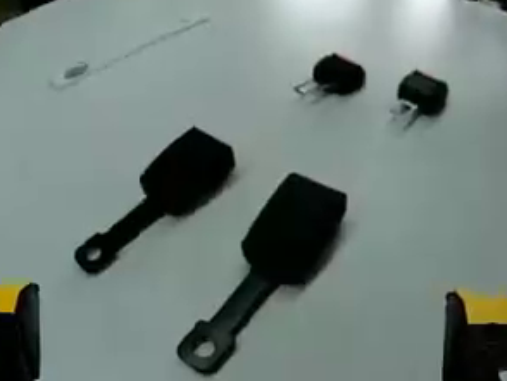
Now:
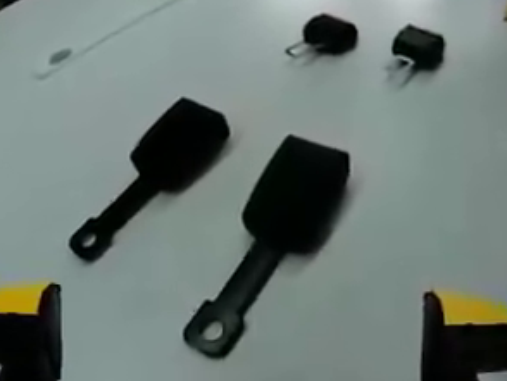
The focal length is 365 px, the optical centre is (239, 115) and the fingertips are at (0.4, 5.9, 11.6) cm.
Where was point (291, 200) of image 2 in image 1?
[289, 234]
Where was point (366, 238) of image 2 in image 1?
[356, 274]
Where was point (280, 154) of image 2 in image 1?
[281, 190]
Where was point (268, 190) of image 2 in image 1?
[267, 223]
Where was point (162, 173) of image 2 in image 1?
[169, 197]
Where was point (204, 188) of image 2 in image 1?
[207, 215]
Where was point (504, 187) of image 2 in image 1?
[492, 233]
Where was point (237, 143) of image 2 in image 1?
[241, 176]
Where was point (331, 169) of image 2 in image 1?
[329, 208]
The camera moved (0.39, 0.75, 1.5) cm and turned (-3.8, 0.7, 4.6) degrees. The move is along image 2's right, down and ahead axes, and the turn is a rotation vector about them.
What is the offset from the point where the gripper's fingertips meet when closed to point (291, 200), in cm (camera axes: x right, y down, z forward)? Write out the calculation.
In image 1: (289, 234)
Lens distortion: small
With the camera's turn undone = (289, 234) rotated by (3.8, -0.7, -4.6) degrees = (292, 204)
Parallax in y = 204 - 200 = 4 px, too small to triangulate
Depth ≈ 22.0 cm
Right of the camera = (x - centre x) * depth / focal length = (291 - 239) * 22.0 / 365 = 3.1 cm
Down from the camera = (y - centre y) * depth / focal length = (200 - 115) * 22.0 / 365 = 5.1 cm
Offset = (right, down, depth) - fingertips = (3.1, 5.1, 22.0) - (0.4, 5.9, 11.6) = (2.7, -0.8, 10.4) cm
Between the fingers? no
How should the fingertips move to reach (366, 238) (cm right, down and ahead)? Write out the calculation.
In image 1: (356, 274)
Lens distortion: too large to triangulate
Depth ≈ 22.1 cm
Right of the camera ≈ 8.4 cm
Down from the camera ≈ 8.1 cm
Offset = (right, down, depth) - fingertips = (8.4, 8.1, 22.1) - (0.4, 5.9, 11.6) = (8.0, 2.2, 10.5) cm
Between the fingers? no
